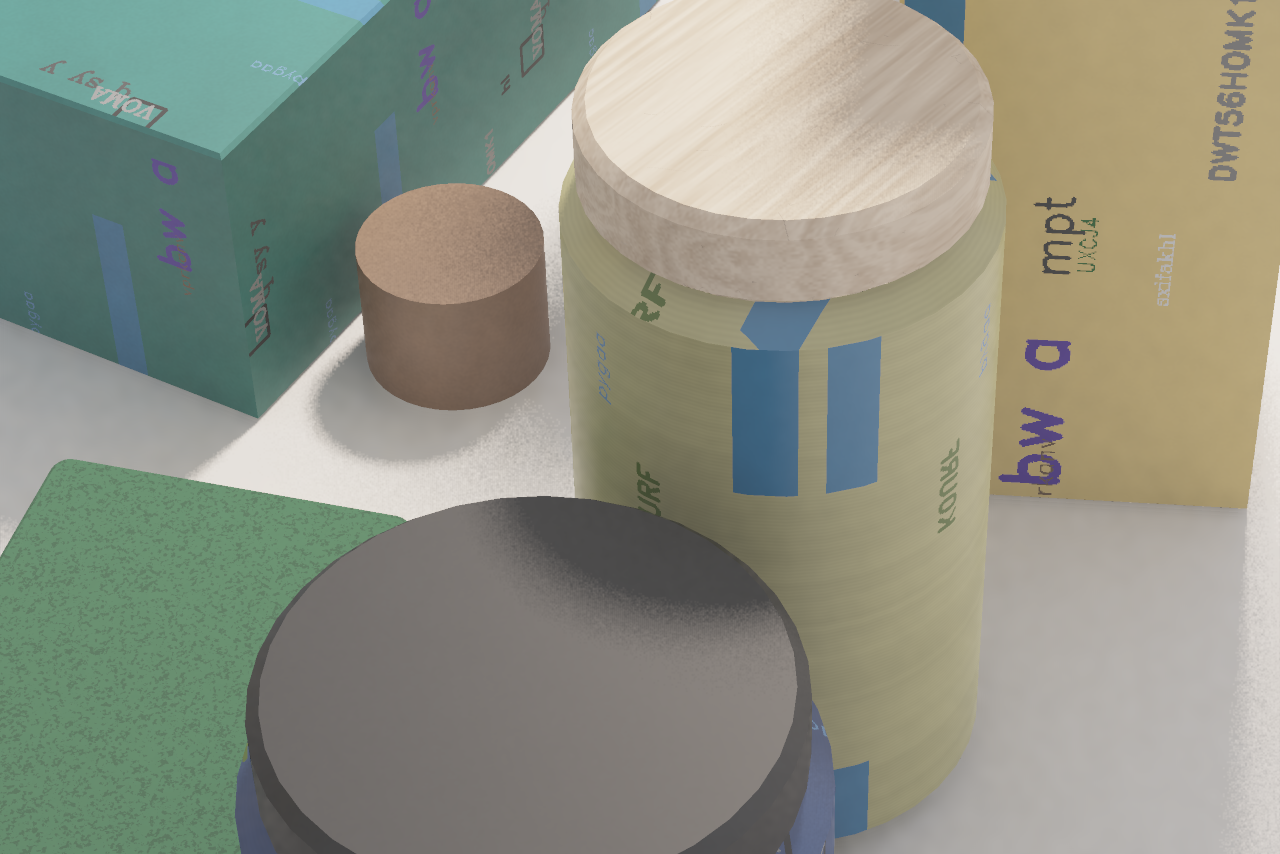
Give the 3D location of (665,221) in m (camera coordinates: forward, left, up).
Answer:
(0.465, -0.004, 0.029)

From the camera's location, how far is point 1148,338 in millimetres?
581

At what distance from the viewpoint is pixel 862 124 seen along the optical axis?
476 mm

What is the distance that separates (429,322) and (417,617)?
163 millimetres

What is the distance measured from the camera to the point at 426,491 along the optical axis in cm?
61.6

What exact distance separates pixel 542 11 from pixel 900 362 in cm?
22.2

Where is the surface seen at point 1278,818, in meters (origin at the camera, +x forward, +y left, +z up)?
(0.553, -0.106, -0.065)

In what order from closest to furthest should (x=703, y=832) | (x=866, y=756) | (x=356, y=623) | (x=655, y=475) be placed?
1. (x=703, y=832)
2. (x=356, y=623)
3. (x=655, y=475)
4. (x=866, y=756)

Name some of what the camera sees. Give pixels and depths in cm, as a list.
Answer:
- cylinder [453,296]: 61.6 cm

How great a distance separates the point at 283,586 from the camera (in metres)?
0.565

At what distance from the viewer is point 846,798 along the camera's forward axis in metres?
0.539

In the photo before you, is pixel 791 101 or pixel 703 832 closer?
pixel 703 832

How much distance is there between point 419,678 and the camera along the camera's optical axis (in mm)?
452

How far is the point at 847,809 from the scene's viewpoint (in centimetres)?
54.1

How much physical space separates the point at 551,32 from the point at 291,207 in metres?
0.093

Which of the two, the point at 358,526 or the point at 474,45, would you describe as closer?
the point at 358,526

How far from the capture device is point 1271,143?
21.63 inches

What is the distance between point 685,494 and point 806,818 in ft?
0.202
